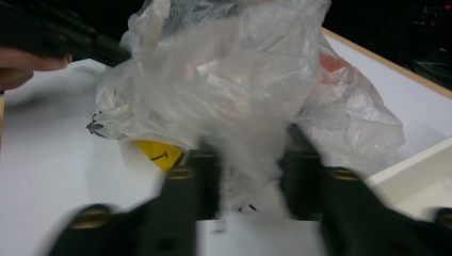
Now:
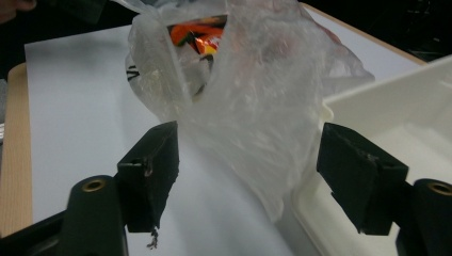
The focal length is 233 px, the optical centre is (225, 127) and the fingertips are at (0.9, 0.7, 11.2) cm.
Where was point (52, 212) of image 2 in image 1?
out of view
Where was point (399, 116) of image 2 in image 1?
[439, 173]
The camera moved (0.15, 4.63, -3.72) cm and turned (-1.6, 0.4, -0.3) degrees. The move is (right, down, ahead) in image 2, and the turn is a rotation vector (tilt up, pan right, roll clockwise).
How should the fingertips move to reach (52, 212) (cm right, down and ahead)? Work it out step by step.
Match in image 1: out of view, so can't triangulate
Depth by eye ≈ 18.7 cm
Right of the camera ≈ -14.1 cm
Down from the camera ≈ 6.9 cm
Offset = (right, down, depth) - fingertips = (-14.1, 6.9, 18.7) - (0.9, 0.7, 11.2) = (-15.0, 6.2, 7.5) cm
Between the fingers? no
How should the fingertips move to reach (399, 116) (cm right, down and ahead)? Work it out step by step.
Match in image 1: (439, 173)
Lens distortion: small
With the camera's turn undone = (439, 173) rotated by (1.6, -0.4, 0.3) degrees = (435, 167)
Disparity in y = 167 - 116 = 51 px
Pixels from centre = 167 - 127 = 40 px
Depth = (focal length · move down - pixels from centre · move ahead) / disparity = (233 · 4.63 - 40 · (-3.72)) / 51 = (1078.79 - (-148.8)) / 51 = 1227.59 / 51 = 24.1 cm
Right of the camera ≈ 18.2 cm
Down from the camera ≈ -1.1 cm
Offset = (right, down, depth) - fingertips = (18.2, -1.1, 24.1) - (0.9, 0.7, 11.2) = (17.3, -1.8, 12.9) cm
Between the fingers? no
